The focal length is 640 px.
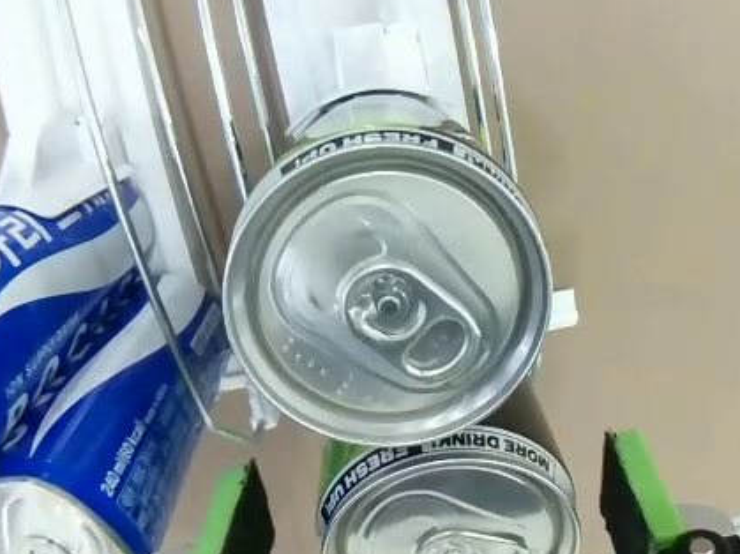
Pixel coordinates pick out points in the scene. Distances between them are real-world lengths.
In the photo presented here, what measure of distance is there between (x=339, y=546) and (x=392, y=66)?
165 millimetres

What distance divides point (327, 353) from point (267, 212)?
26 millimetres

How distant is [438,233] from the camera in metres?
0.102

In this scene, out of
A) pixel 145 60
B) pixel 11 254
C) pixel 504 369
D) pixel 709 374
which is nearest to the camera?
pixel 504 369

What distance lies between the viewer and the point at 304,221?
10.2 centimetres

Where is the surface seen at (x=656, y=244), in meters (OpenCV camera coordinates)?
(0.121, -0.014, 0.252)

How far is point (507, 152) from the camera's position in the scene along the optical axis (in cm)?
23.9

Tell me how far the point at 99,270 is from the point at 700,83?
9.22 inches

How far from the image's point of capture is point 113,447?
0.482 ft

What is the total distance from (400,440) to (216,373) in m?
0.132

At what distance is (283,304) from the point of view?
0.347ft

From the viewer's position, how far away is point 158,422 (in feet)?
0.554

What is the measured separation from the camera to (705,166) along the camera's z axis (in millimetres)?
240

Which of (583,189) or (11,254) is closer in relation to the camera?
(11,254)

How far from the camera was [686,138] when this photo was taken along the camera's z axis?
0.774ft

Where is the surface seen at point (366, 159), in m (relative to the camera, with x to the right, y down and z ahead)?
(-0.001, -0.019, 0.100)

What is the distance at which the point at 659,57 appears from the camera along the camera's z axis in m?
0.225

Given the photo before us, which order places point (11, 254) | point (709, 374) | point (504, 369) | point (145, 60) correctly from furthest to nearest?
point (709, 374)
point (145, 60)
point (11, 254)
point (504, 369)

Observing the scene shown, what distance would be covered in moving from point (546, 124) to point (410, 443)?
0.541 ft

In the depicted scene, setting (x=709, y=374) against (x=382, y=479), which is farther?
(x=709, y=374)

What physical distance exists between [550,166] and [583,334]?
0.077 metres

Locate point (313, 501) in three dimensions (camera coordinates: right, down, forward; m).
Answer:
(-0.029, 0.110, 0.298)

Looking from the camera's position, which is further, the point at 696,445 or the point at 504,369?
the point at 696,445
